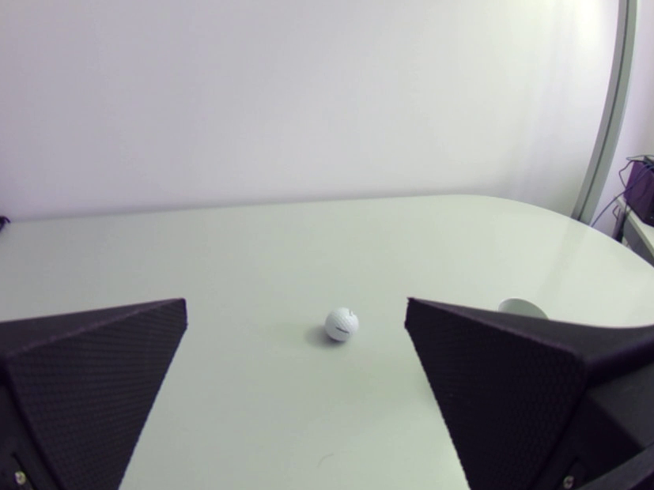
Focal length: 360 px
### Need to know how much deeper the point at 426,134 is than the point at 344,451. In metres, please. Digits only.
0.495

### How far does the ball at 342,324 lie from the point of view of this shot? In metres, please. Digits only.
0.443

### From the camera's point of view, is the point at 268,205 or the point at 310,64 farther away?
point at 268,205

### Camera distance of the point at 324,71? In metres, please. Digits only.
0.651

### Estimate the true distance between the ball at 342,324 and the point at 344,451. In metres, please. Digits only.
0.162

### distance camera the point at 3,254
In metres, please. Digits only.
0.474

